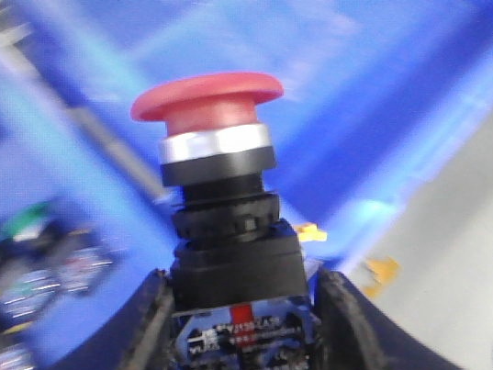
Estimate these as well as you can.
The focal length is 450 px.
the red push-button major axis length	4 cm
